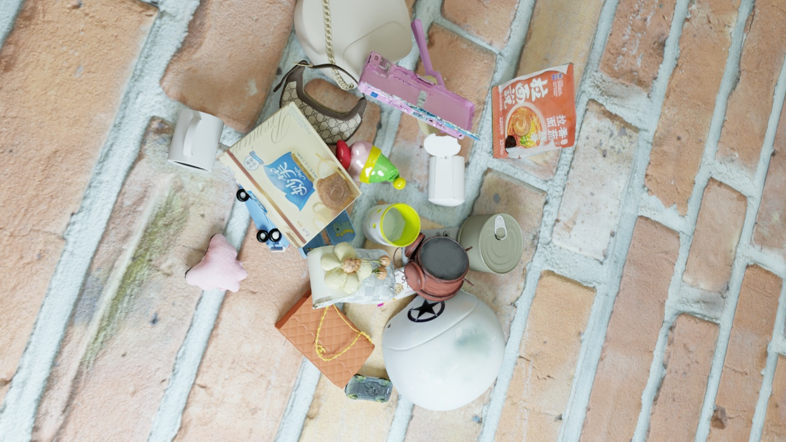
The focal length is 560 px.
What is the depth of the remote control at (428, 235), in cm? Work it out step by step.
Edge pixels: (393, 258), (459, 228)
True span across the view ≈ 15.2 cm
Apparent span = √((459 - 393)² + (258 - 228)²) = 72 px
Depth = focal length · true span / apparent span = 560 · 15.2 / 72 = 118.2 cm
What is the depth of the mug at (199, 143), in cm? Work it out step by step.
Edge pixels: (201, 111), (187, 167)
True span across the view ≈ 9.6 cm
Apparent span = √((201 - 187)² + (167 - 111)²) = 58 px
Depth = focal length · true span / apparent span = 560 · 9.6 / 58 = 92.7 cm
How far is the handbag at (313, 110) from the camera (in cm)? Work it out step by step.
Edge pixels: (286, 72), (358, 129)
True span across the view ≈ 16.7 cm
Apparent span = √((358 - 286)² + (129 - 72)²) = 92 px
Depth = focal length · true span / apparent span = 560 · 16.7 / 92 = 101.7 cm
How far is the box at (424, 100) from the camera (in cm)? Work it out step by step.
Edge pixels: (360, 78), (478, 137)
True span across the view ≈ 23.9 cm
Apparent span = √((478 - 360)² + (137 - 78)²) = 132 px
Depth = focal length · true span / apparent span = 560 · 23.9 / 132 = 101.4 cm
